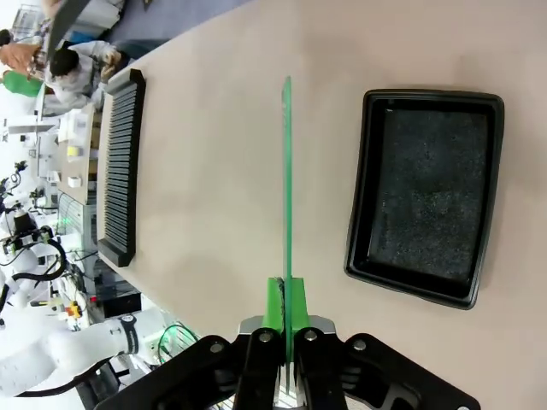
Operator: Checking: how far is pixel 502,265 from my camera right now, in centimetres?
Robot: About 22.9 cm
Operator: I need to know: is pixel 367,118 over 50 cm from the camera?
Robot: No
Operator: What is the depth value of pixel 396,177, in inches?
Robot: About 11.4 in
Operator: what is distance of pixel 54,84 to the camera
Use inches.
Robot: About 66.8 in
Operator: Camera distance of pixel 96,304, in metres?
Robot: About 2.067 m
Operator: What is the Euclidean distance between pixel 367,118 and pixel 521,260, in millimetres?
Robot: About 204 mm
